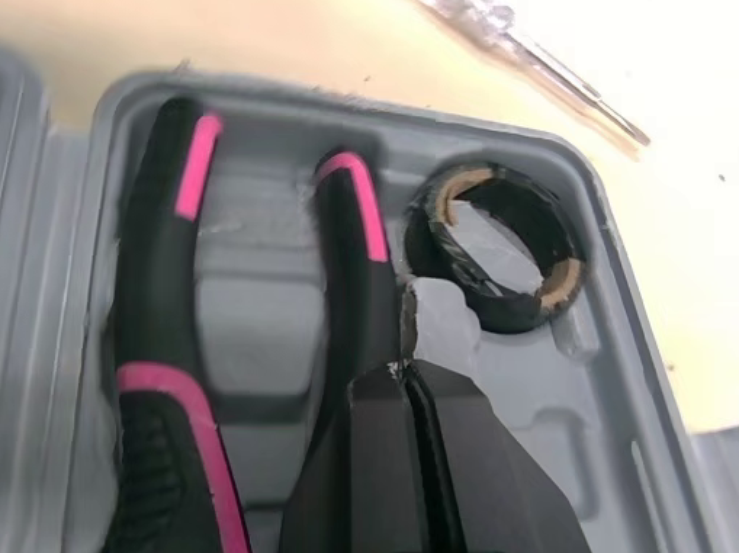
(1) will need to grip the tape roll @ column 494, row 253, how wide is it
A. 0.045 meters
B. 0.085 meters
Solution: A. 0.045 meters
